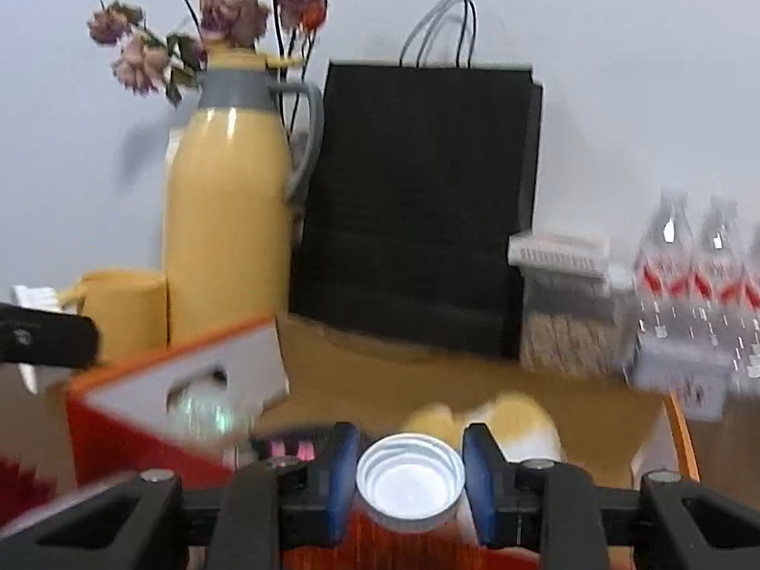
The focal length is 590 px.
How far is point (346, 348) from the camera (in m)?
0.467
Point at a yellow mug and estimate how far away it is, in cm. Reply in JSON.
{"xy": [128, 301], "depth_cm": 50.6}
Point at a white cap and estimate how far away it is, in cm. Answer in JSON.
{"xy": [411, 479], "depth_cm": 11.7}
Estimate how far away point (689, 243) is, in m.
0.616
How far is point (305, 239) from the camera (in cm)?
68.5
